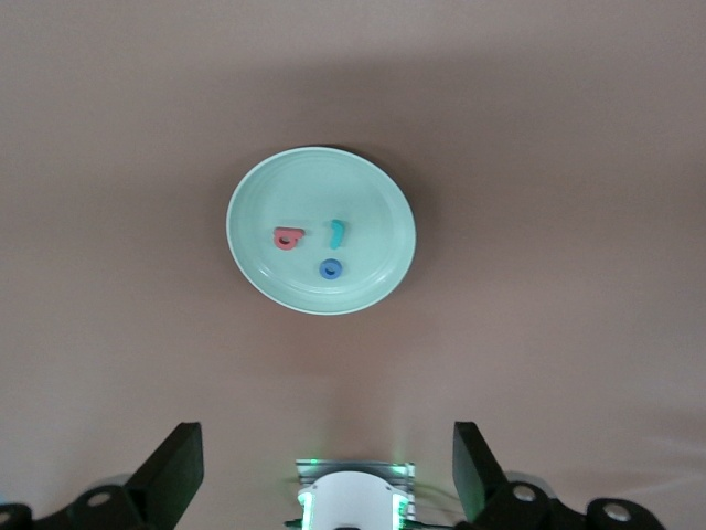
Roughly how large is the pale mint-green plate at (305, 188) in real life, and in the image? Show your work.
Actual size ≈ 19.6 cm
Opposite edges: (226, 230), (414, 230)
Apparent size = 414 − 226 = 188 px
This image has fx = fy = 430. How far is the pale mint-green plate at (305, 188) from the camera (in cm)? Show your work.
Distance from the camera = focal length × actual size / apparent size = 430 × 19.6 / 188 = 44.8 cm
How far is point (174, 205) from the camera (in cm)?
46.2
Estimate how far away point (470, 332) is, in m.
0.539
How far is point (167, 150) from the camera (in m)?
0.430
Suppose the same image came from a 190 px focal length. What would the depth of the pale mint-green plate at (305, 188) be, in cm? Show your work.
Distance from the camera = focal length × actual size / apparent size = 190 × 19.6 / 188 = 19.8 cm
